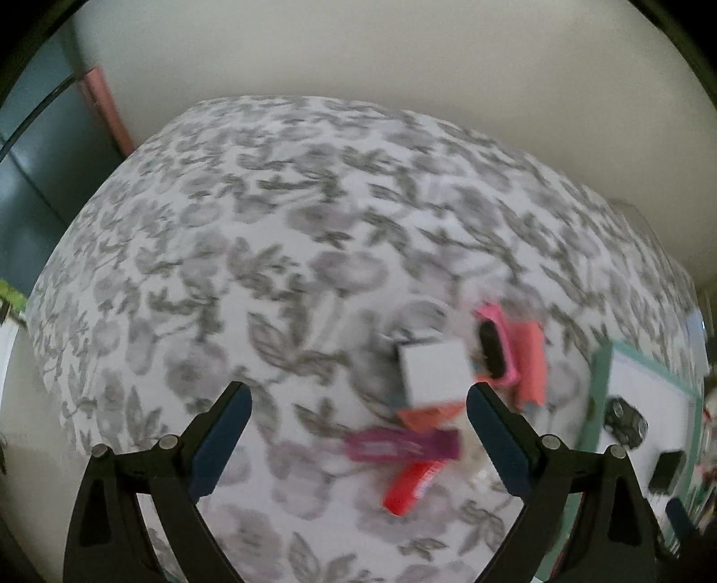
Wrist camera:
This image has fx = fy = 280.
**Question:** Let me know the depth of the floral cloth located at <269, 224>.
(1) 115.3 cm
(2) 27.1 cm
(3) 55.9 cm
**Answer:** (2)

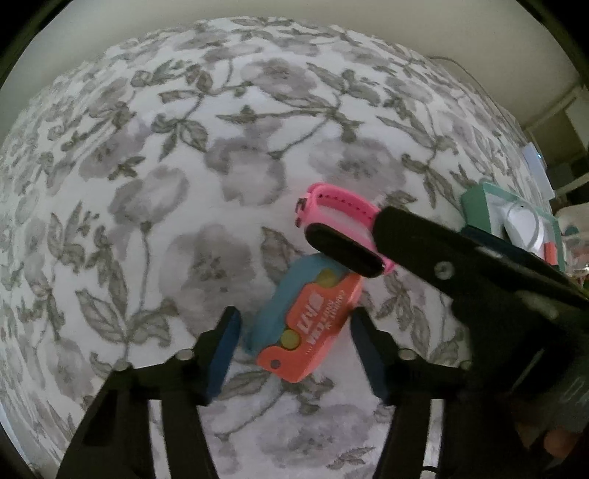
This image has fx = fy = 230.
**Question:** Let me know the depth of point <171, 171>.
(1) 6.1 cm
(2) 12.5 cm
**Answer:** (2)

